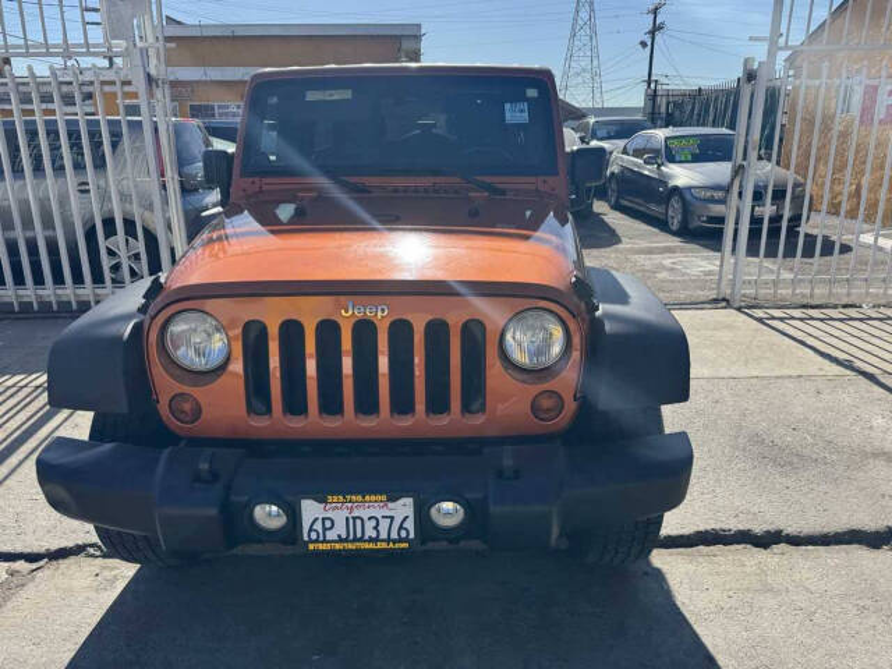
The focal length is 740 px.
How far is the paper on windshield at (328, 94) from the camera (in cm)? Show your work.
Endpoints: (304, 96), (352, 94)
Physical size ≈ 22.7 cm
Apparent size = √((352 - 304)² + (96 - 94)²) = 48 px
Distance = focal length × physical size / apparent size = 740 × 22.7 / 48 = 350.0 cm
